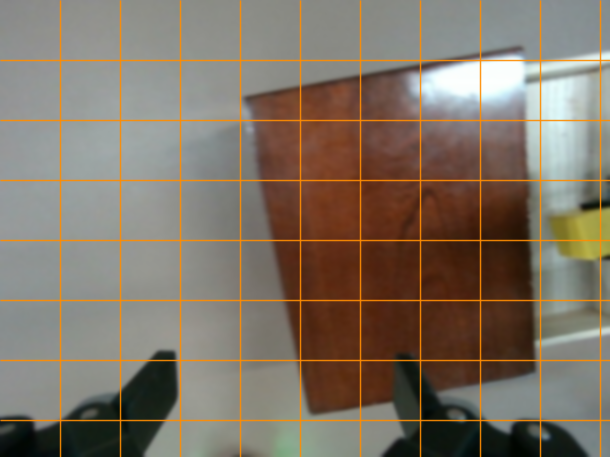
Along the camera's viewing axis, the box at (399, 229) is 36.5 cm out.
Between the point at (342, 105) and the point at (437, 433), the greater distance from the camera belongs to the point at (342, 105).
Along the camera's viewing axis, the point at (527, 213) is 36.3 cm out.
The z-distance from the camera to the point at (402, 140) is 34.5 cm.
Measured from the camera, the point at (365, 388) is 40.6 cm away.
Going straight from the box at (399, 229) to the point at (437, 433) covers 28.0 cm.
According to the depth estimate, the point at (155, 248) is 58.4 cm from the camera.
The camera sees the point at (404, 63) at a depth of 52.8 cm.
